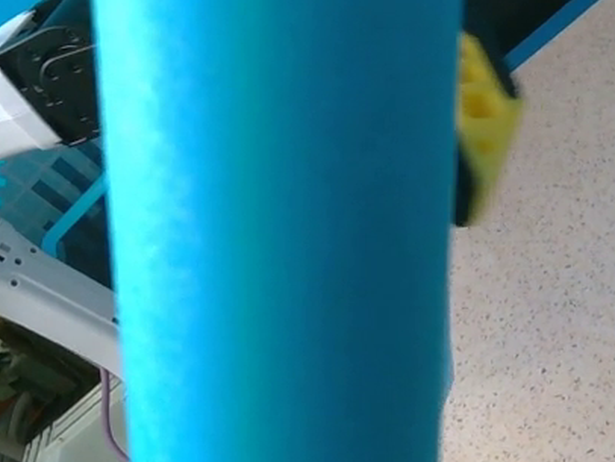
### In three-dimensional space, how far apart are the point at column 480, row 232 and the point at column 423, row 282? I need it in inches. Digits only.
22.4

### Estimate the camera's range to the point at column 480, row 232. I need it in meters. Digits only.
0.594

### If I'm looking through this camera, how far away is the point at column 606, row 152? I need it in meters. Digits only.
0.552

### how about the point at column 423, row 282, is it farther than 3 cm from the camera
yes

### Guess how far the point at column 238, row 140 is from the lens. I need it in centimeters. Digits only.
4.3

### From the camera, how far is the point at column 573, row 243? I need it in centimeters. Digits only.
51.0

